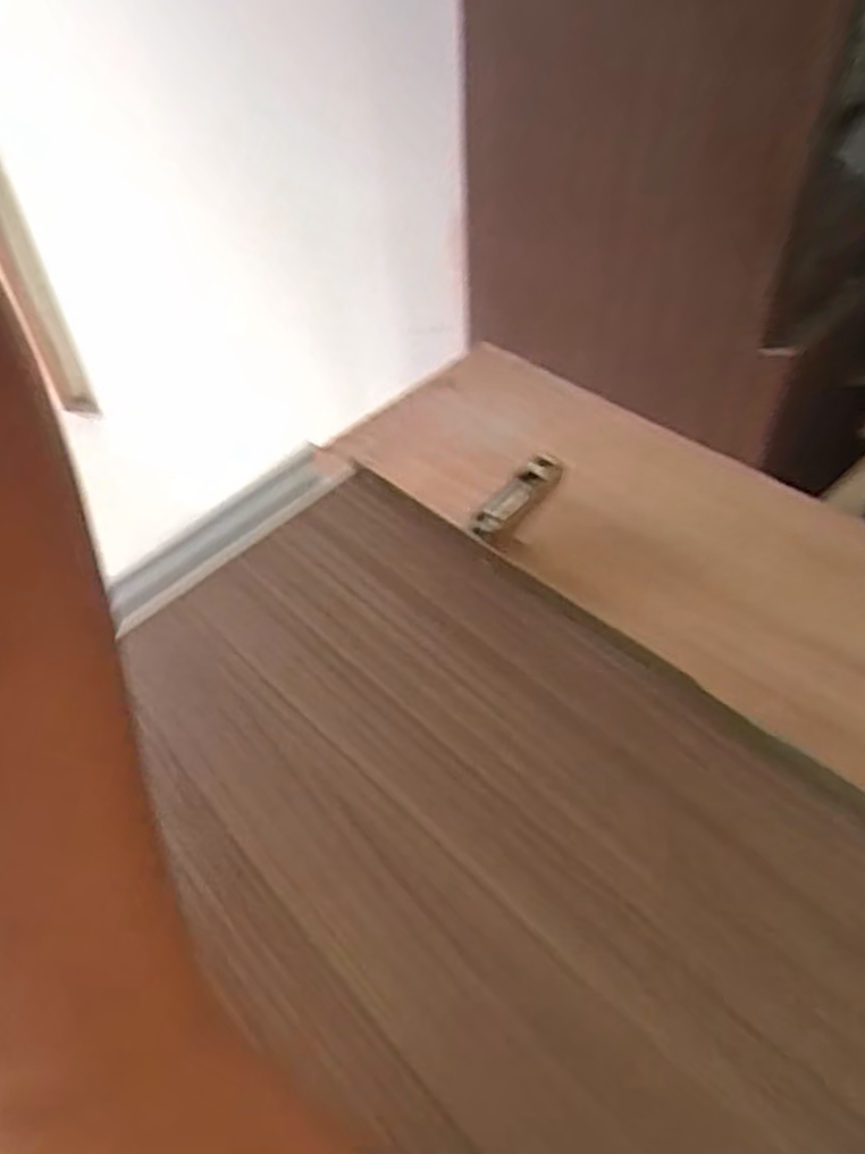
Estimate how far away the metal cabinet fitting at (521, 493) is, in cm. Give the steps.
Edge pixels: (478, 538), (556, 460)
True span: about 5.3 cm
Apparent span = sqrt((556 - 478)^2 + (538 - 460)^2) = 110 px
Focal length: about 890 px
Distance = focal length * true span / apparent span = 890 * 5.3 / 110 = 42.9 cm
